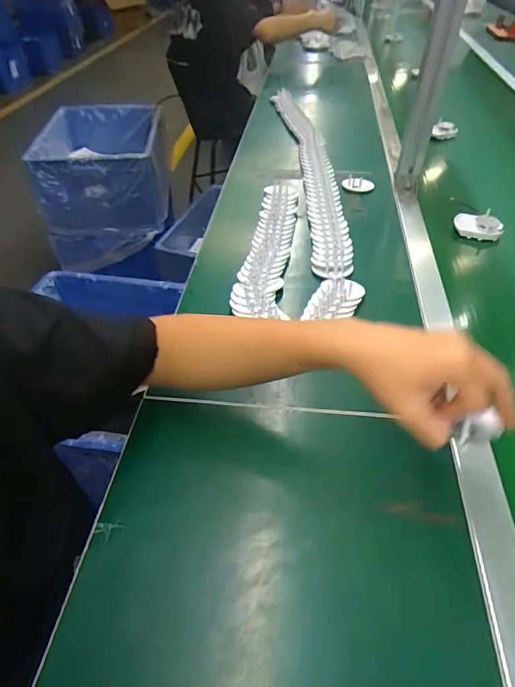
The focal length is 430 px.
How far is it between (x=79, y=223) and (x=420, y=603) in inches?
58.87

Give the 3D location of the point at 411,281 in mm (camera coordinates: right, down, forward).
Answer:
(247, -99, 690)

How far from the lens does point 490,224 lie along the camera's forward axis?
29.05 inches

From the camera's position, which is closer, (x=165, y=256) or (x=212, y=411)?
(x=212, y=411)

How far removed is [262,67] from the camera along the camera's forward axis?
1.648m

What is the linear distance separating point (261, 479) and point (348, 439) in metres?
0.105

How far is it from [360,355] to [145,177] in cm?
122.1

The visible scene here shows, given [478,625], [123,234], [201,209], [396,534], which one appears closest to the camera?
[478,625]

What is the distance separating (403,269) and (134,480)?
20.31 inches

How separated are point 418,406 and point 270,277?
35.0 centimetres

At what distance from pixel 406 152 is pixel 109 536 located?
80.6 centimetres

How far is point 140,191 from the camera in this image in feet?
4.598

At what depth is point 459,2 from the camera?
2.167 feet

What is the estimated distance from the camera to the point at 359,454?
455 millimetres

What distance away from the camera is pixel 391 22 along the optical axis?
6.790 ft

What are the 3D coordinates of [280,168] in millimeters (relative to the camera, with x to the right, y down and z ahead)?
(50, -381, 933)

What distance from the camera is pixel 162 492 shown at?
16.85 inches

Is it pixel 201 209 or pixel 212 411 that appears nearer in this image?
pixel 212 411

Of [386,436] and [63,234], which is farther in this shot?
[63,234]

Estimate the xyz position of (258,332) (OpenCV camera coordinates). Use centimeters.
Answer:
(0.1, -1.0, 40.2)

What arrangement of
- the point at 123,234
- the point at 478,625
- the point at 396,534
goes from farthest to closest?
the point at 123,234 → the point at 396,534 → the point at 478,625

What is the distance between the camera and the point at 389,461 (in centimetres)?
44.4

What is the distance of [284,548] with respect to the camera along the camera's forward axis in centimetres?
40.0
